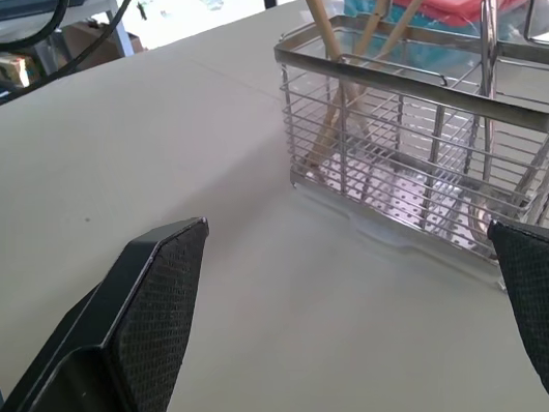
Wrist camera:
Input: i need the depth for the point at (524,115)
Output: approx. 20.9 cm
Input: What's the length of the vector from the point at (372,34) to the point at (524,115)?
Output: approx. 13.6 cm
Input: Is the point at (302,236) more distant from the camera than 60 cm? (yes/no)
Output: no
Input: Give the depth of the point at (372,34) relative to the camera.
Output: approx. 30.2 cm
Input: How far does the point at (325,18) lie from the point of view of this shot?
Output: approx. 25.2 cm
